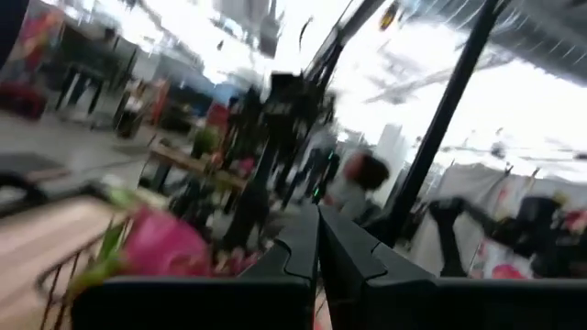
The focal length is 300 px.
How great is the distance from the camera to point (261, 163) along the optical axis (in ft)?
2.34

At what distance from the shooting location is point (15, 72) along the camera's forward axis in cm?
437.6

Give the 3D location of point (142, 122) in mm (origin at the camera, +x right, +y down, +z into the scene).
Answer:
(-2550, -751, 4934)

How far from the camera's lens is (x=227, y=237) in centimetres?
72.3

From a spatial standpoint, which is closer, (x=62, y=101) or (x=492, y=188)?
(x=492, y=188)

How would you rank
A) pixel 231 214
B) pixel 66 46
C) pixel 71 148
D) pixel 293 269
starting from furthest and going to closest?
pixel 66 46 → pixel 71 148 → pixel 231 214 → pixel 293 269

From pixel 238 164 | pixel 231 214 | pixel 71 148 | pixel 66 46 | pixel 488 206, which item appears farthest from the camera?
pixel 66 46

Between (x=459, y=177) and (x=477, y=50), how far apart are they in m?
2.65

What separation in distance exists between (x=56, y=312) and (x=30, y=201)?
281mm

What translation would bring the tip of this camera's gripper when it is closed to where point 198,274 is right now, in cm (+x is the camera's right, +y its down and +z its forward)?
(-11.0, 9.1, 19.5)

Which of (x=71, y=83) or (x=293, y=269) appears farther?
(x=71, y=83)

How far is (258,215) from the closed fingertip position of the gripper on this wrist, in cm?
63.3

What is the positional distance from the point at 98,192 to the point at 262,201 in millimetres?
382

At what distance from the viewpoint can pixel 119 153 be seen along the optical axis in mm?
4236

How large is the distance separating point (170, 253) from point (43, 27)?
230.34 inches

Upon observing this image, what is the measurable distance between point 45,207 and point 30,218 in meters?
0.06

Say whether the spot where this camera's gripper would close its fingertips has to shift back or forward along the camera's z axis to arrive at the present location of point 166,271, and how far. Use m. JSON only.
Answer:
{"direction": "forward", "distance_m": 0.175}

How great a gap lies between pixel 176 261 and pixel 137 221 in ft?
0.26

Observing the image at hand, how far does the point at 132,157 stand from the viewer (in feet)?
14.12

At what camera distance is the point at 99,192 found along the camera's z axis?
2.252 ft

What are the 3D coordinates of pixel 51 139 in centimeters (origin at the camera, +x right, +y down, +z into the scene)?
(-299.0, -33.8, 360.4)

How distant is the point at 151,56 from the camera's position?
480.3 centimetres

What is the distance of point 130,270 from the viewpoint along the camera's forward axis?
275 mm

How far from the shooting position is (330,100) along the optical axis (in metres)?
0.57

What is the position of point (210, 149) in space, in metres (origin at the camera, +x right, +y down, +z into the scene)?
(-0.558, -0.115, 1.955)

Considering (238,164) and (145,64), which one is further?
(145,64)

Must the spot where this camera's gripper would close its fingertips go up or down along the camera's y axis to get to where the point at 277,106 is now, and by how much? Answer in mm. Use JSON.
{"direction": "up", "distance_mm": 130}
